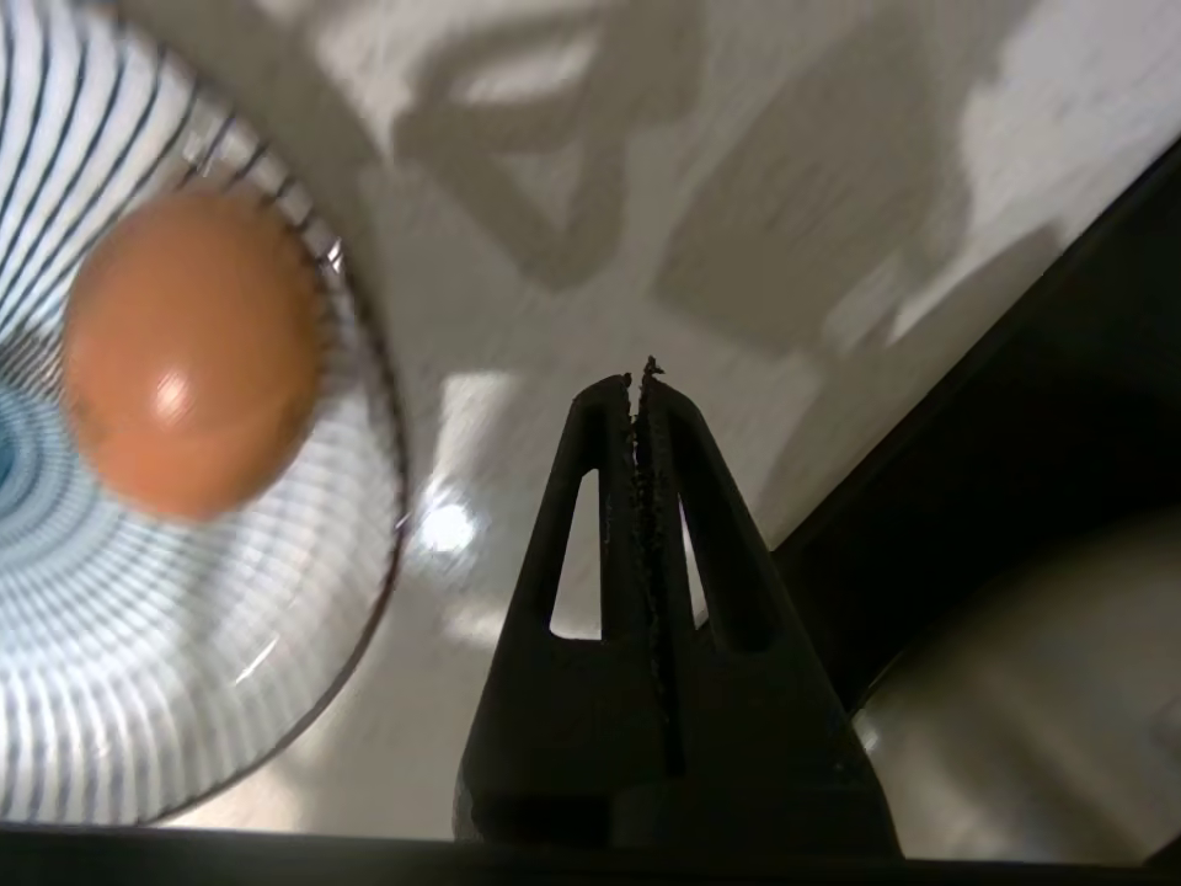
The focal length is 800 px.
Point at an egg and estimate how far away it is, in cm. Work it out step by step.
Pixel: (192, 340)
Edge pixels: (173, 516), (210, 190)
Size in pixels = √((210 - 173)² + (516 - 190)²) = 328 px
Physical size ≈ 5.8 cm
Distance = focal length · physical size / size in pixels = 800 · 5.8 / 328 = 14.1 cm
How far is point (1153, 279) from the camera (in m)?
0.200
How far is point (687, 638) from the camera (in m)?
0.082
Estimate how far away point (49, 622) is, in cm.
16.9
